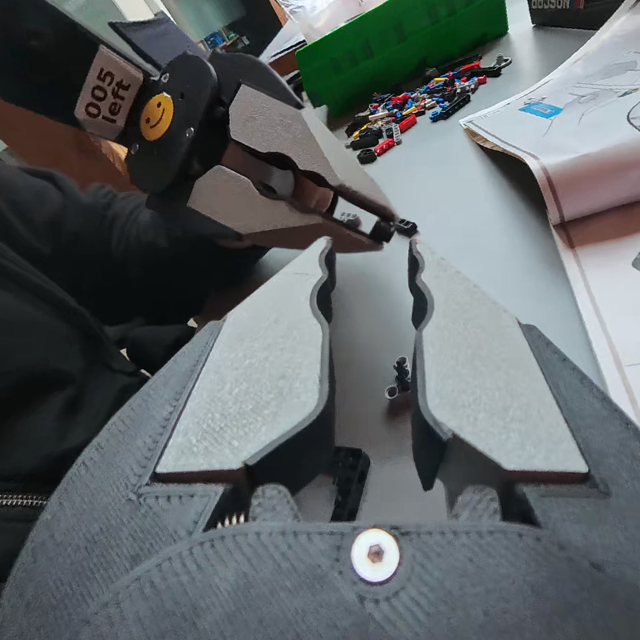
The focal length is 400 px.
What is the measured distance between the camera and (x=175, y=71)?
0.677 feet

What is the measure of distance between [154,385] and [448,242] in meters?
0.225

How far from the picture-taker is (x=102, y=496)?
0.223 ft

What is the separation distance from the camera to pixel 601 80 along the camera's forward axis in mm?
265

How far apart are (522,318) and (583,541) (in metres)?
0.159

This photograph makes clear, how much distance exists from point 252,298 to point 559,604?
84 millimetres

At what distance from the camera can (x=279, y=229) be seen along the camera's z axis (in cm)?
17.0

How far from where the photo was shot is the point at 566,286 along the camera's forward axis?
19.0 centimetres

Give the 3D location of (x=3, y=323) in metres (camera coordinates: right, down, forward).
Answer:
(-0.213, -0.002, 0.310)

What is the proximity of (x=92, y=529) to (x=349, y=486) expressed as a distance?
0.440 feet

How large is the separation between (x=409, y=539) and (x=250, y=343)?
0.172ft

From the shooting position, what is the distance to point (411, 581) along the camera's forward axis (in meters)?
0.050

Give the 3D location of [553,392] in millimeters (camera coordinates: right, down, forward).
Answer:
(45, 13, 73)

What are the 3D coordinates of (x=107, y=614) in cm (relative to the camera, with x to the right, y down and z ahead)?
(-2.3, 3.2, 5.2)

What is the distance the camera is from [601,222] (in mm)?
196

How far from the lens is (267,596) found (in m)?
0.051

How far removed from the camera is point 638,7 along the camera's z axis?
0.911 feet
